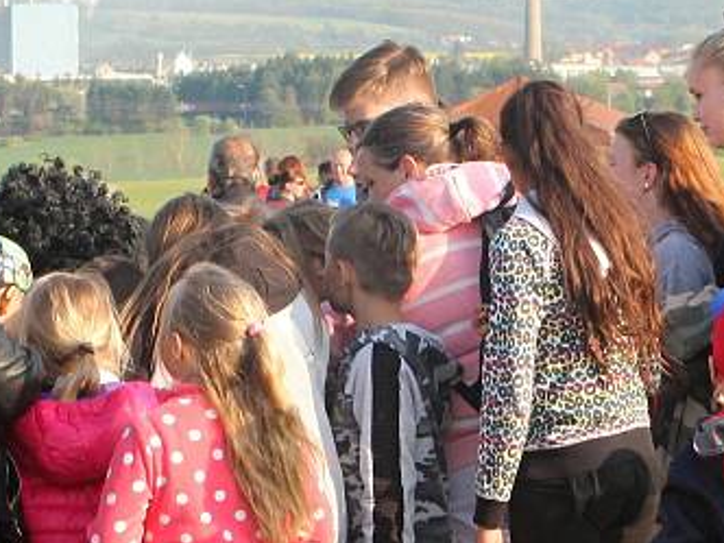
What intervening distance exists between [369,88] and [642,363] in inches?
65.5

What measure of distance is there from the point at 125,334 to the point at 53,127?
5855 cm

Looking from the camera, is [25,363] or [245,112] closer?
[25,363]

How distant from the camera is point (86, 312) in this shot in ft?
14.8

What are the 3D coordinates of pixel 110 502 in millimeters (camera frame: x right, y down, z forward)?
(-509, 467, 4209)

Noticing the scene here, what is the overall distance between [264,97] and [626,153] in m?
66.2

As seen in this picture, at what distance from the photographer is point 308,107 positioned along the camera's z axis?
2643 inches

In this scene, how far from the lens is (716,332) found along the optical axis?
13.9ft

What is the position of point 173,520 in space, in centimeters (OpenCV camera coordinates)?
(-39, 51, 426)

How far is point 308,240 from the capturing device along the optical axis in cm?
541

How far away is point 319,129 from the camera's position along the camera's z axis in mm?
49241

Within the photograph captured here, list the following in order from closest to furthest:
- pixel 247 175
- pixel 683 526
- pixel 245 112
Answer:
pixel 683 526 → pixel 247 175 → pixel 245 112

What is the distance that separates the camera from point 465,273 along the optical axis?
4995 mm

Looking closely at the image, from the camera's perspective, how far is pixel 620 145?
5.34 metres

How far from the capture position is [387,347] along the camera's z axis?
4.75m

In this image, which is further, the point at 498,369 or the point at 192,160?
the point at 192,160

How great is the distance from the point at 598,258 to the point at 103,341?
42.6 inches

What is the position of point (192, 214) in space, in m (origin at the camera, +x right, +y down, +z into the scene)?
(-0.43, -0.14, 5.30)

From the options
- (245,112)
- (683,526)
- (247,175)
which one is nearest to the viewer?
(683,526)

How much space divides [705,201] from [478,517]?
1146 mm

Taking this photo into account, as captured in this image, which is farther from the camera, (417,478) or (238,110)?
(238,110)

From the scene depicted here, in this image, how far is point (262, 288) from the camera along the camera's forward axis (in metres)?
4.76

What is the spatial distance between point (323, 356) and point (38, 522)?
99 centimetres
